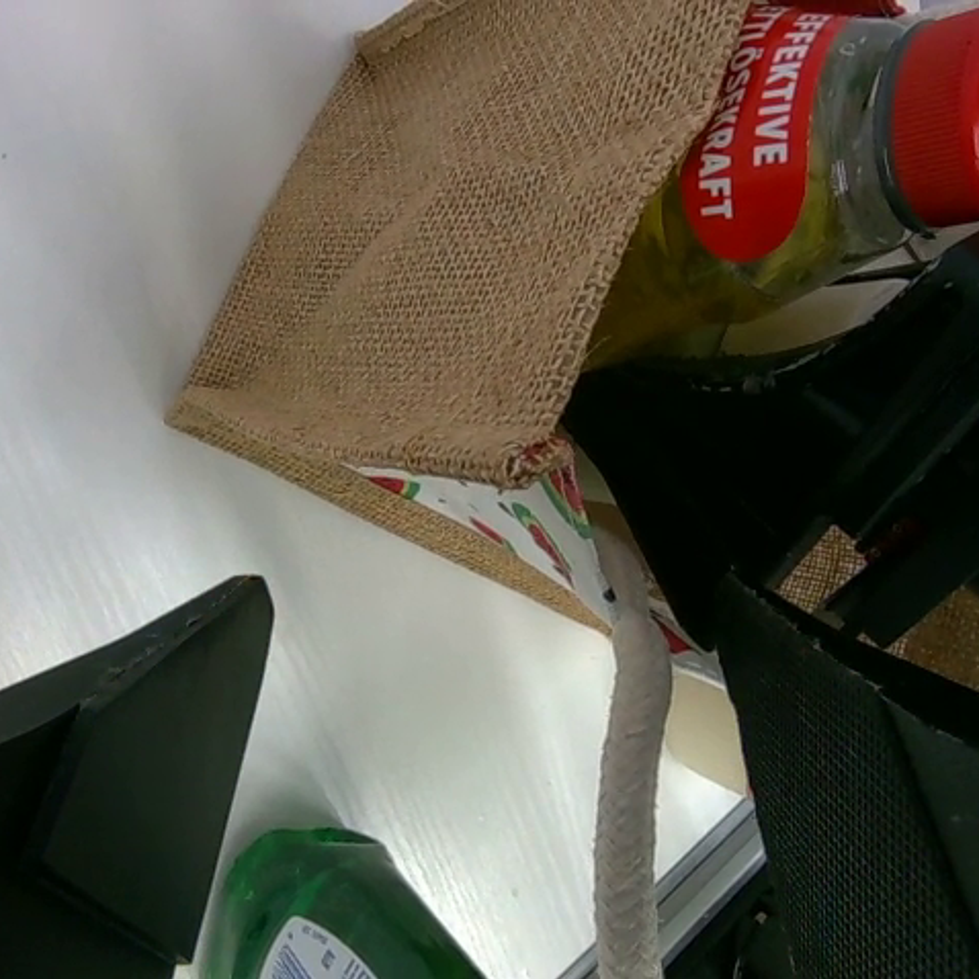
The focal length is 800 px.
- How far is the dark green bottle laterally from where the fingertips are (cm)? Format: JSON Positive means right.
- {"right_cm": -4.7}
